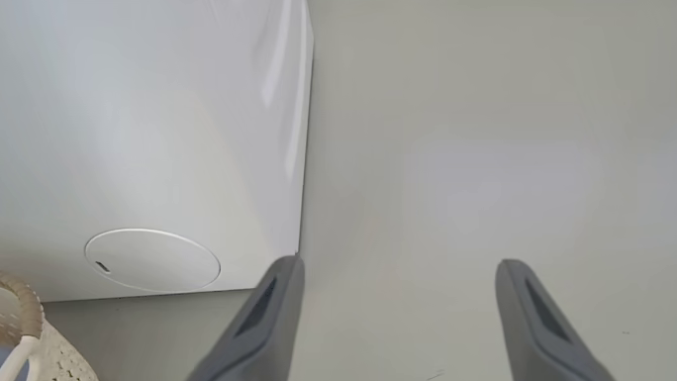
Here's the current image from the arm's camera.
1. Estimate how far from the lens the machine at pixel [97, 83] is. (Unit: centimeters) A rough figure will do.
27 cm
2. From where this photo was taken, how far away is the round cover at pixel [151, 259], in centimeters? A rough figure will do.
42 cm
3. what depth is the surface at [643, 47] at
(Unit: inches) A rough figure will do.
25 in
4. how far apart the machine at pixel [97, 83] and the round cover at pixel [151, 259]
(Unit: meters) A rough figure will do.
0.19 m
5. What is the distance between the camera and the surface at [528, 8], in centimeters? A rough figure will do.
74 cm
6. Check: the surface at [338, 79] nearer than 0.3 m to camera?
no
